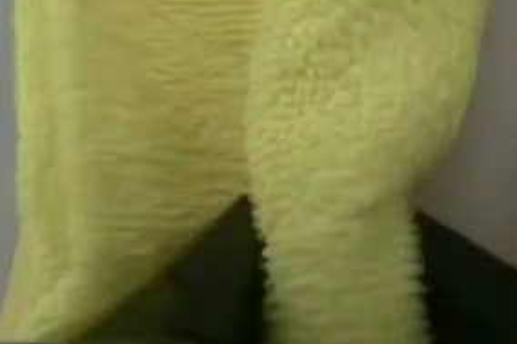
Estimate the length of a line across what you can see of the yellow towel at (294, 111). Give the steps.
Actual size ≈ 7.9 cm
Opposite edges: (16, 99), (462, 119)
Size in pixels = sqrt((462 - 16)^2 + (119 - 99)^2) = 446 px
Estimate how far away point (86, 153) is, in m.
0.097
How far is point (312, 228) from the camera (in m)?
0.083
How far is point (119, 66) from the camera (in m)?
0.101
